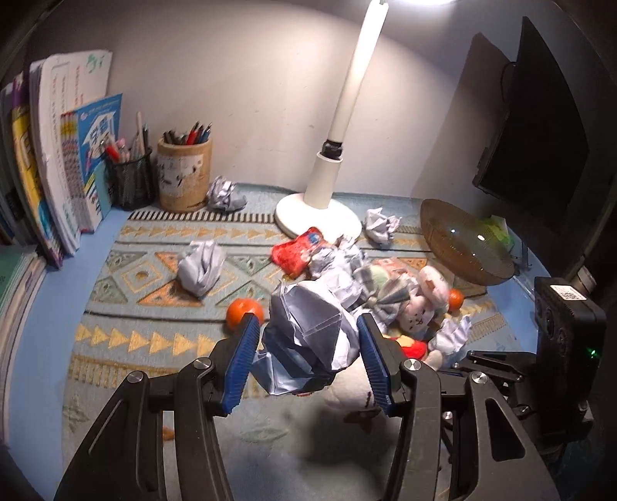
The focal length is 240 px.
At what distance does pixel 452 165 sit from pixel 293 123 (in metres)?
0.433

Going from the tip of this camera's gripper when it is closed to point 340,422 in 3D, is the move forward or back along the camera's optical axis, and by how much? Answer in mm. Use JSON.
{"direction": "forward", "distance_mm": 58}

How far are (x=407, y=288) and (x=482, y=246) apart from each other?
406 mm

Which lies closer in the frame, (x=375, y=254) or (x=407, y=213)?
(x=375, y=254)

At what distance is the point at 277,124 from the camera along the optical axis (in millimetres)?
385

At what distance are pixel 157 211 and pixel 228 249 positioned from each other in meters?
0.165

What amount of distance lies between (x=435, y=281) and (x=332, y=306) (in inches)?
8.21

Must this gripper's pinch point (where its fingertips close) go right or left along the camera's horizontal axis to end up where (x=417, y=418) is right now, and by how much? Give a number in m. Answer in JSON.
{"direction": "right", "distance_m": 0.031}

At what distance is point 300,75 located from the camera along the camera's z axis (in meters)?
0.326

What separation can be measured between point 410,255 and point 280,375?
0.398m

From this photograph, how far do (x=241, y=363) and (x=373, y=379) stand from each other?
2.09 inches

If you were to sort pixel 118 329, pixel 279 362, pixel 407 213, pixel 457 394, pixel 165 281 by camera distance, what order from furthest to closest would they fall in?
pixel 407 213, pixel 165 281, pixel 118 329, pixel 279 362, pixel 457 394

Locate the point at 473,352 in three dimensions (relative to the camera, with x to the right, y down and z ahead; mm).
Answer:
(159, 90, 171)

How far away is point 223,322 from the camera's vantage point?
0.802 feet

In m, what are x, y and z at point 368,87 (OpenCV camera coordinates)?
(0.119, -0.326, 0.358)

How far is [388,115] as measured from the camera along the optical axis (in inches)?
15.90

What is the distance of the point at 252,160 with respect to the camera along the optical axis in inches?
16.74

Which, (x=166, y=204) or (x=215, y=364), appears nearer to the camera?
(x=215, y=364)

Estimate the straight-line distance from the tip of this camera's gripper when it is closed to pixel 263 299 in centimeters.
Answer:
16.0

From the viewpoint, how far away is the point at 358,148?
45.0 cm

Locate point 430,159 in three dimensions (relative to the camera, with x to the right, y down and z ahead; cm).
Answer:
(30.9, -24.4, 49.3)

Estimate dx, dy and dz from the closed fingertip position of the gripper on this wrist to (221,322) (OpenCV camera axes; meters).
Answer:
(-0.092, 0.037, 0.113)

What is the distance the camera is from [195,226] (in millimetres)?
350

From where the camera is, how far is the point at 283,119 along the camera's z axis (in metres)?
0.380

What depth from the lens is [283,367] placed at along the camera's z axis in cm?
10.5

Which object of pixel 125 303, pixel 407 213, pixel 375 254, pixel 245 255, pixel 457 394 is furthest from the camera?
pixel 407 213
